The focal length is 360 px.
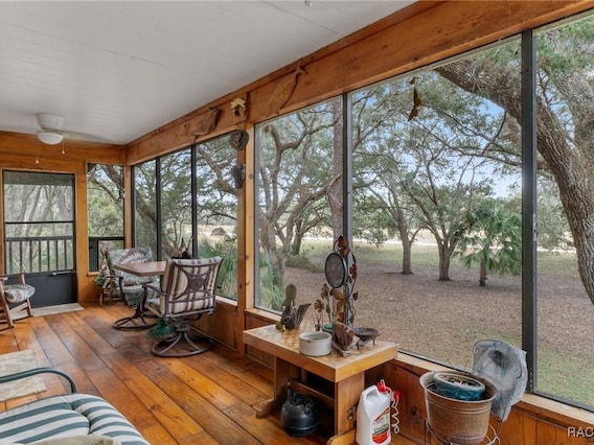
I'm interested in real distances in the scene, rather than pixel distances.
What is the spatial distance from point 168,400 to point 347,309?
149 cm

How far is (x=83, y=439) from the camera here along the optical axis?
1.20 meters

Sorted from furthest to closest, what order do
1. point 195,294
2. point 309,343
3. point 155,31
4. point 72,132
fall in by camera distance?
1. point 72,132
2. point 195,294
3. point 155,31
4. point 309,343

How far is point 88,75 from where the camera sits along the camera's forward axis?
320 centimetres

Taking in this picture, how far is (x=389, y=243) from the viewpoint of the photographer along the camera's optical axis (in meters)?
2.98

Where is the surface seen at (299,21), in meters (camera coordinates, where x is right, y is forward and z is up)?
(0.02, 2.27, 1.25)

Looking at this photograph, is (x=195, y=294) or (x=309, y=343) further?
(x=195, y=294)

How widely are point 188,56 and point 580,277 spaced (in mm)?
2952

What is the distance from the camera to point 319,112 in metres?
3.96

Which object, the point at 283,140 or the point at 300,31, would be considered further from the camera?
the point at 283,140

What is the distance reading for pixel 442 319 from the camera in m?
2.62

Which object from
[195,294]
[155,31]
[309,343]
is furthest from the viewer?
[195,294]

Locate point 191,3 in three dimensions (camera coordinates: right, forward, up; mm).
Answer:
(-594, 2094, 1243)

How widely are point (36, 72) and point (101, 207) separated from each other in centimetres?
346

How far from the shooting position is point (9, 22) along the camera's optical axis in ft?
7.64

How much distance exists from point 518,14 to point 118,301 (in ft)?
20.0

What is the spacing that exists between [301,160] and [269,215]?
2.44 feet

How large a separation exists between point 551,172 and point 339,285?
137 cm

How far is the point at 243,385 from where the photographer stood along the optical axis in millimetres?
2866

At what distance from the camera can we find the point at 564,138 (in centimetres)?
201

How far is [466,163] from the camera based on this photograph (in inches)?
97.7

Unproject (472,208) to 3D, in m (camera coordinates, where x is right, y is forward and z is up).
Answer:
(1.18, 2.41, 0.10)
